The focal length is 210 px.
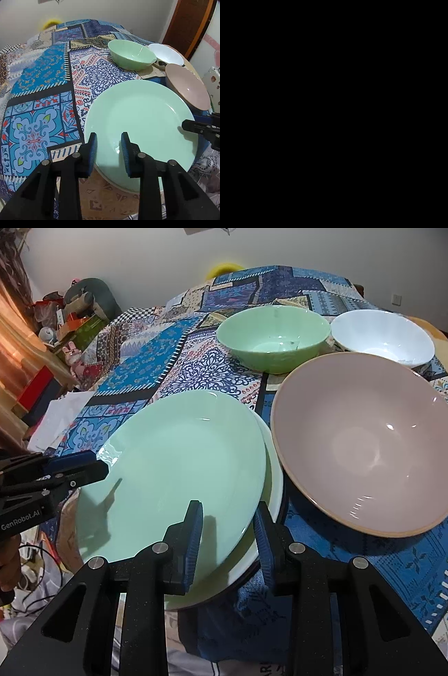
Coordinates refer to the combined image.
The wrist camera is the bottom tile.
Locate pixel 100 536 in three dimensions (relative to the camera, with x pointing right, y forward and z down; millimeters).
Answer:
(-100, 140, 67)

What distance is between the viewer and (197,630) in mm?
110

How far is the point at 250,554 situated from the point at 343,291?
673 millimetres

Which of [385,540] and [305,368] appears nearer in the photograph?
[385,540]

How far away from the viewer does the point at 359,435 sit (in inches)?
6.20

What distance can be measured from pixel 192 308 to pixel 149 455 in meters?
0.674

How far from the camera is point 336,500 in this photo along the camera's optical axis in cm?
12.3

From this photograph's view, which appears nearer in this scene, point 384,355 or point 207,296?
point 384,355

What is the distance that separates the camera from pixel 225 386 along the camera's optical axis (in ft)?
0.761

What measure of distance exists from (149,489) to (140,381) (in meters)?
0.257

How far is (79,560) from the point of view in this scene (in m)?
0.164

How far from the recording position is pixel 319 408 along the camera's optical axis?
6.39 inches

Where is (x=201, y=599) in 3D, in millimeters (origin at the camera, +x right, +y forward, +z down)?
(-12, 90, 75)

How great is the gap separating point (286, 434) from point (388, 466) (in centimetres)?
9.4

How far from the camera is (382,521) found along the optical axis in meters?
0.092

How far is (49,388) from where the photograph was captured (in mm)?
808

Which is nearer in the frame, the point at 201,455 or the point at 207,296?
the point at 201,455
